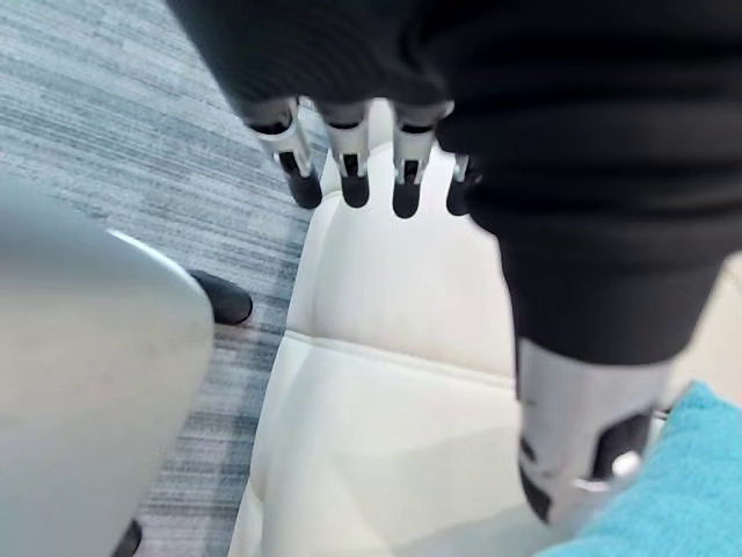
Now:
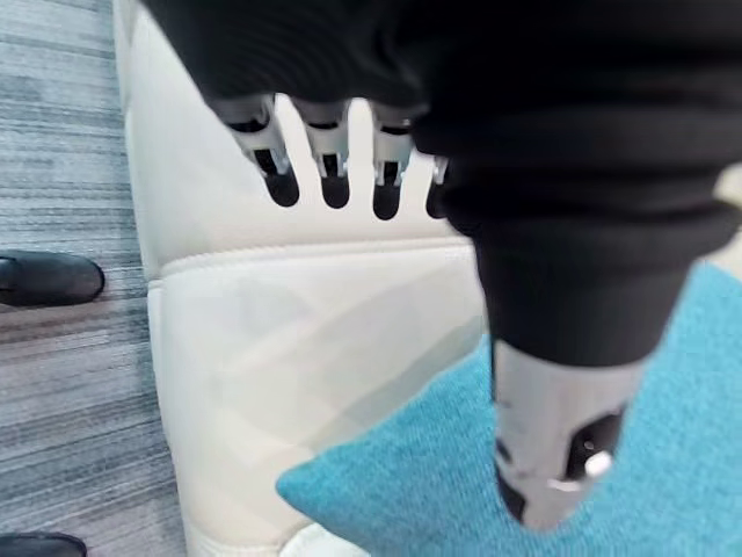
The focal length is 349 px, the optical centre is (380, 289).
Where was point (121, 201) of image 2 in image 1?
[285, 255]
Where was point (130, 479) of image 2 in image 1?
[199, 489]
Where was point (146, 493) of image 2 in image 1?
[206, 508]
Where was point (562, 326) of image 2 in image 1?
on the gripper
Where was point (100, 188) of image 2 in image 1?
[275, 241]
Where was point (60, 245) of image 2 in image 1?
[232, 276]
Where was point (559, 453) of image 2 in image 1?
on the gripper
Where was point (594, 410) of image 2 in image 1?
on the gripper
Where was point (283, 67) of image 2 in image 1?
on the gripper
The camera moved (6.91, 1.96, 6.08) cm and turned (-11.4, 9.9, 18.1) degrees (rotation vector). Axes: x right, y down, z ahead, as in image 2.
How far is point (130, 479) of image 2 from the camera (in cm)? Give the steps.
In image 1: (199, 489)
Lens distortion: small
With the camera's turn undone = (199, 489) rotated by (11.4, -9.9, -18.1) degrees = (203, 472)
Disparity in x = 203 - 130 = 73 px
Pixels from centre = 203 - 380 = -177 px
Depth = (focal length * move right - pixels from centre * move ahead) / disparity = (349 * 6.91 - (-177) * 6.08) / 73 = (2411.59 - (-1076.16)) / 73 = 3487.75 / 73 = 47.8 cm
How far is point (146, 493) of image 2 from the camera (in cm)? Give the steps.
In image 1: (206, 508)
Lens distortion: small
With the camera's turn undone = (206, 508) rotated by (11.4, -9.9, -18.1) degrees = (217, 484)
Disparity in x = 217 - 146 = 71 px
Pixels from centre = 217 - 380 = -163 px
Depth = (focal length * move right - pixels from centre * move ahead) / disparity = (349 * 6.91 - (-163) * 6.08) / 71 = (2411.59 - (-991.04)) / 71 = 3402.63 / 71 = 47.9 cm
